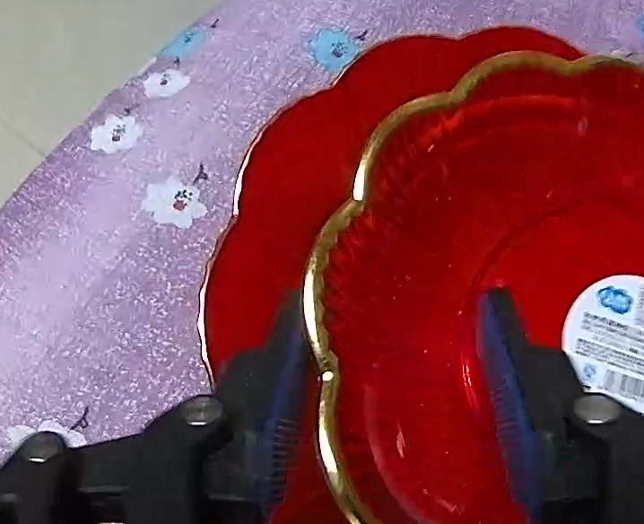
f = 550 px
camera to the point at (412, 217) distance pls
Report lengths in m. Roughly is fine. ~0.13m
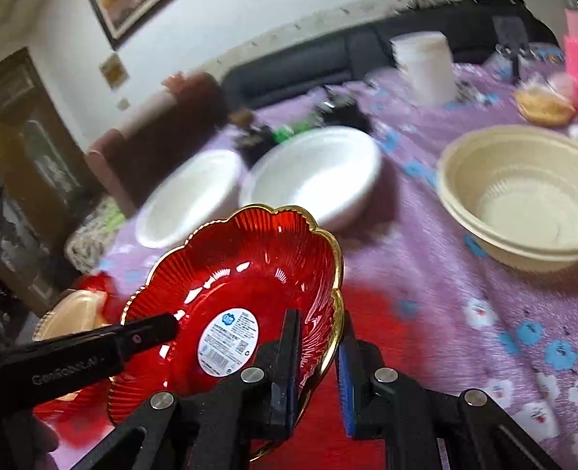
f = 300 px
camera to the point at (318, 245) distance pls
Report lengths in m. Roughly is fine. ~0.14m
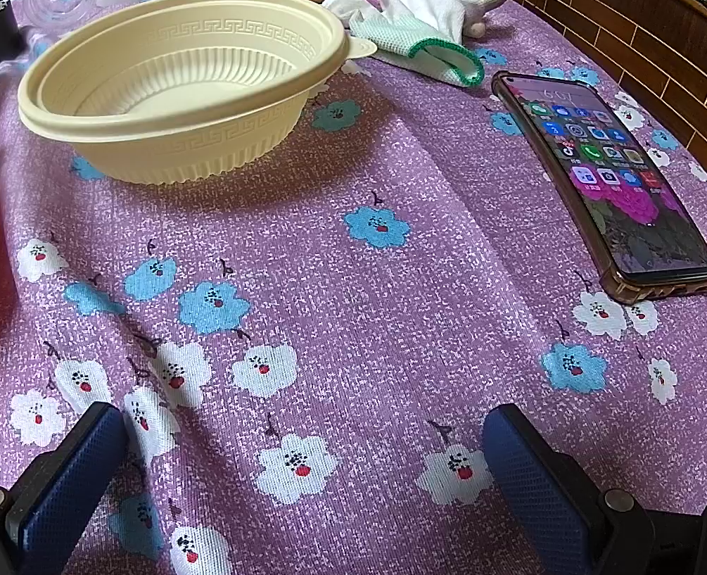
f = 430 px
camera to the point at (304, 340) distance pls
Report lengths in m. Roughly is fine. ~0.13m
